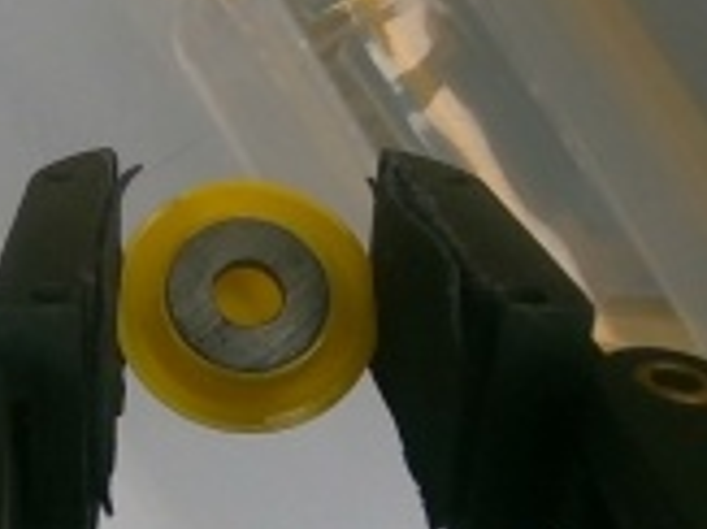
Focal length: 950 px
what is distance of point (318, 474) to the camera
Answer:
~424 millimeters
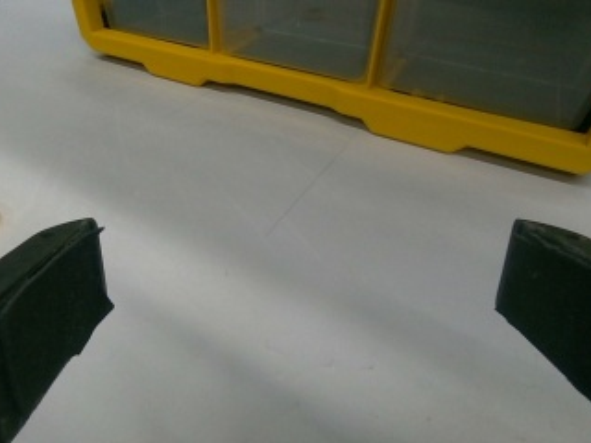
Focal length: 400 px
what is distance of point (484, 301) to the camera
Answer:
~168 millimeters
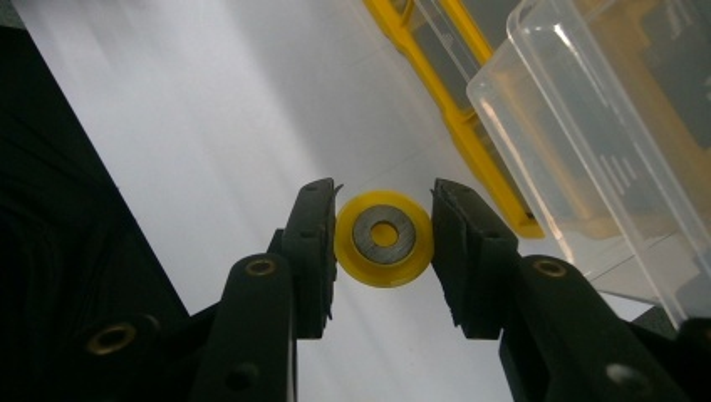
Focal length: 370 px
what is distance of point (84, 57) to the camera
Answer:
~376 millimeters
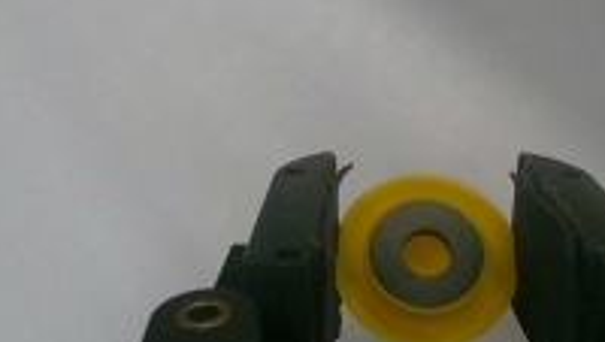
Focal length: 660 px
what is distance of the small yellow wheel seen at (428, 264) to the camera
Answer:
~88 millimeters
